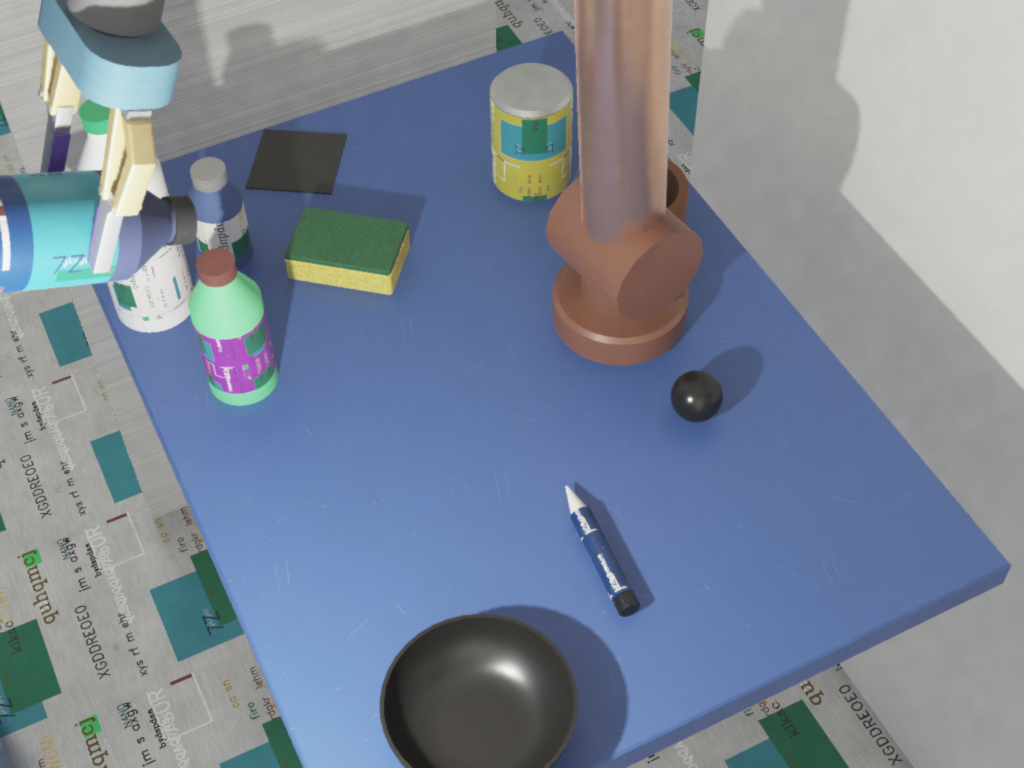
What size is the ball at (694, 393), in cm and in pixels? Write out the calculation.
Physical span ≈ 4.1 cm
Endpoints: (678, 378), (715, 414)
Span in the image = √((715 − 678)² + (414 − 378)²) = 52 px
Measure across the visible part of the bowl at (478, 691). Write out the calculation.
Physical span ≈ 13.5 cm
Endpoints: (381, 691), (576, 691)
Span in the image = 576 − 381 = 195 px
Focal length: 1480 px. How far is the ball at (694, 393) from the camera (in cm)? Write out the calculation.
Distance from the camera = focal length × physical span / span in the image = 1480 × 4.1 / 52 = 116.7 cm
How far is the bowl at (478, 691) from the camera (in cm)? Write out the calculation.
Distance from the camera = focal length × physical span / span in the image = 1480 × 13.5 / 195 = 102.5 cm
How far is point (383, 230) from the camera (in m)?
1.313
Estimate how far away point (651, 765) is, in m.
1.863
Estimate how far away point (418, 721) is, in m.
1.040
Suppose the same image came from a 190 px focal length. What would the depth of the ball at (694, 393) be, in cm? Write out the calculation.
Distance from the camera = focal length × physical span / span in the image = 190 × 4.1 / 52 = 15.0 cm
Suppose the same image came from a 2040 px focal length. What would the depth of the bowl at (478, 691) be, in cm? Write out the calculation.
Distance from the camera = focal length × physical span / span in the image = 2040 × 13.5 / 195 = 141.2 cm
